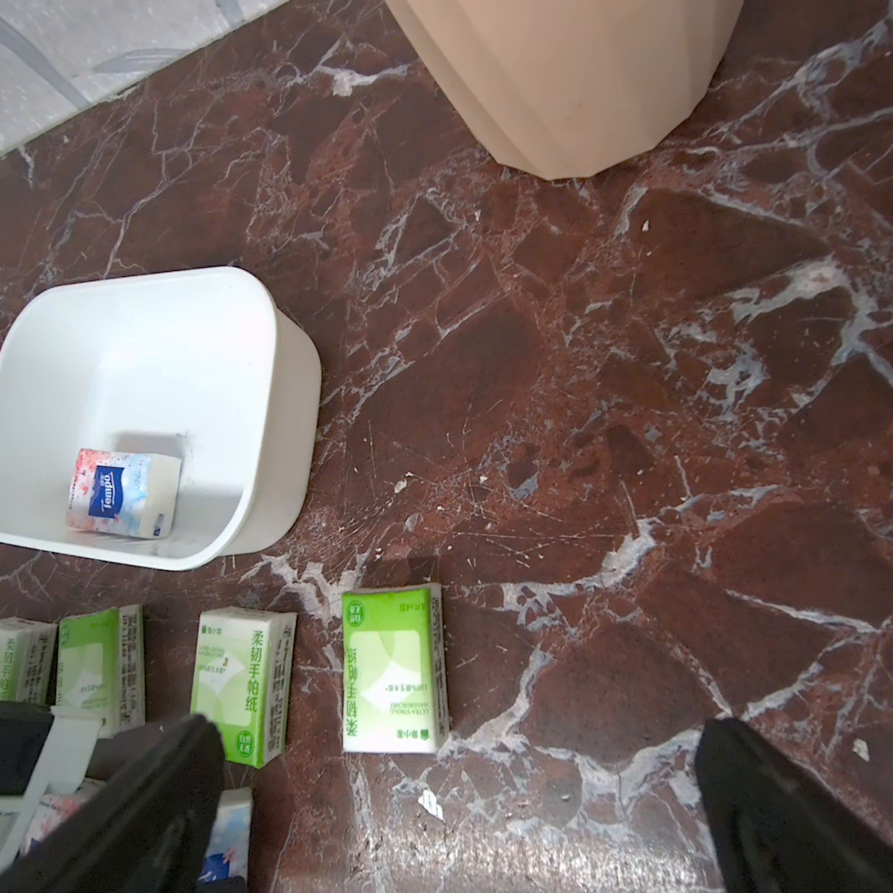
**State whether the white storage box near (x=170, y=364) appears left or right of the gripper. Return JSON.**
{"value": "left"}

**Measured only along the gripper's pointing direction, how far away from the fingertips is the white storage box near (x=170, y=364), in cm? Return JSON.**
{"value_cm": 30.7}

